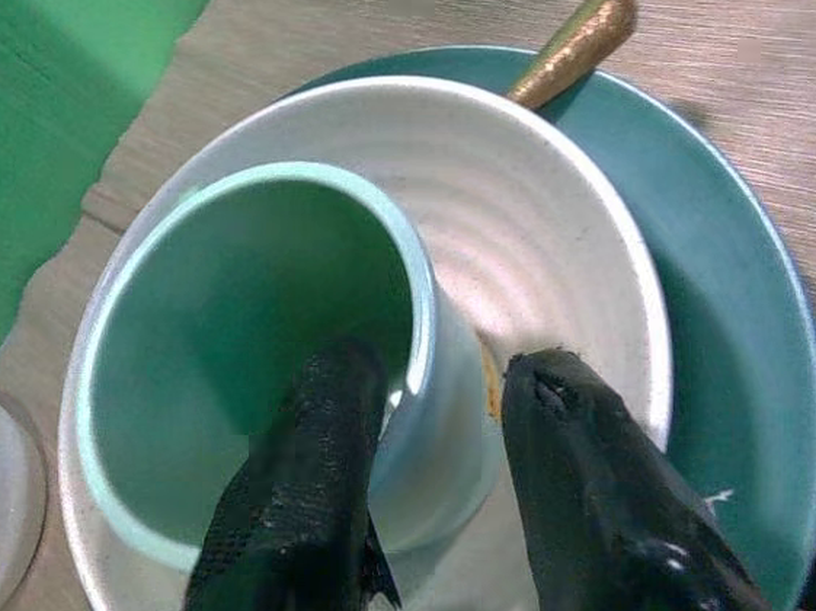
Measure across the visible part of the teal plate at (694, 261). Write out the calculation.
Real size ≈ 13.0 cm
Edges: (627, 84), (808, 563)
Apparent size = √((808 - 627)² + (563 - 84)²) = 512 px
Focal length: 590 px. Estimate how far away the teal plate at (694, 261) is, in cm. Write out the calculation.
Distance = focal length · real size / apparent size = 590 · 13.0 / 512 = 15.0 cm
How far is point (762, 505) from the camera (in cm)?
13.7
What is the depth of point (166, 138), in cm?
30.9
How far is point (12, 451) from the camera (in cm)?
24.1
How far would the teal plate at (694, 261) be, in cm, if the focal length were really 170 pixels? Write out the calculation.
Distance = focal length · real size / apparent size = 170 · 13.0 / 512 = 4.3 cm
